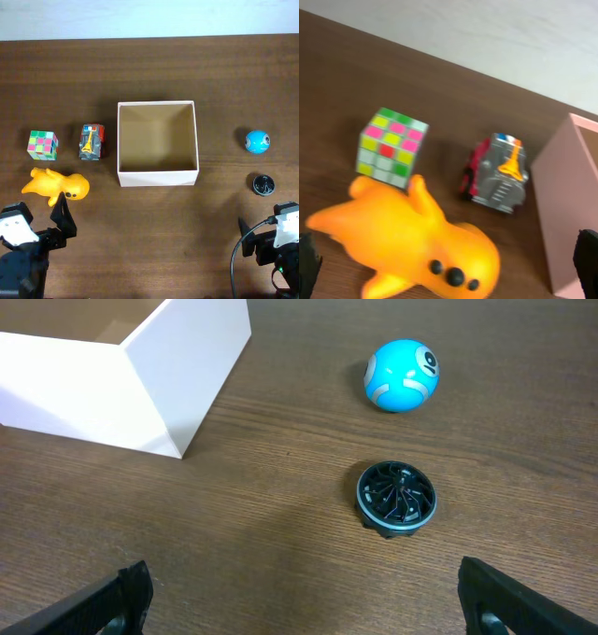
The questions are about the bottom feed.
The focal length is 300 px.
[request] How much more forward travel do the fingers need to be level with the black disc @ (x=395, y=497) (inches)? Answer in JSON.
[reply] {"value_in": 4}
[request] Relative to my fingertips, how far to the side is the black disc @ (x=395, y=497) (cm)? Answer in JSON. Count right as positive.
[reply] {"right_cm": 7}
